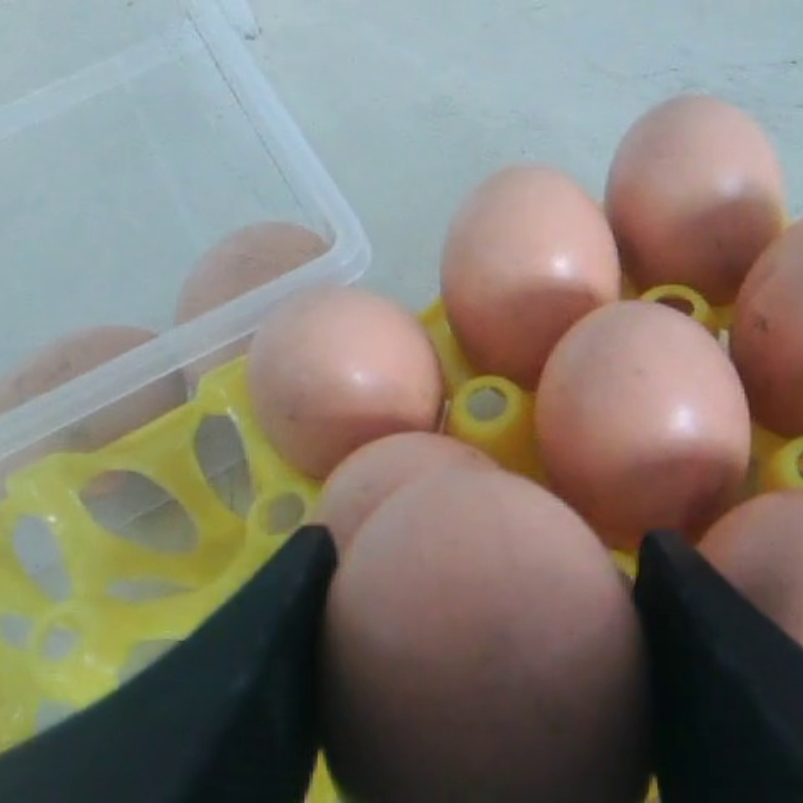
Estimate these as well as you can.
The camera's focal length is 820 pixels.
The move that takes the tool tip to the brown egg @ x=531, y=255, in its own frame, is 0.010 metres right, 0.033 metres up and 0.072 metres forward.
